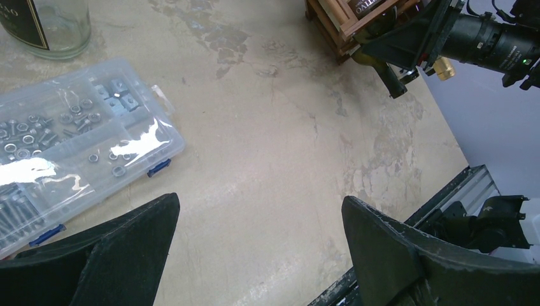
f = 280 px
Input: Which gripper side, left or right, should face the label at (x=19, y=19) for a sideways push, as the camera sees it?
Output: left
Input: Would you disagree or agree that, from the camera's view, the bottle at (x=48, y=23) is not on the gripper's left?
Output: disagree
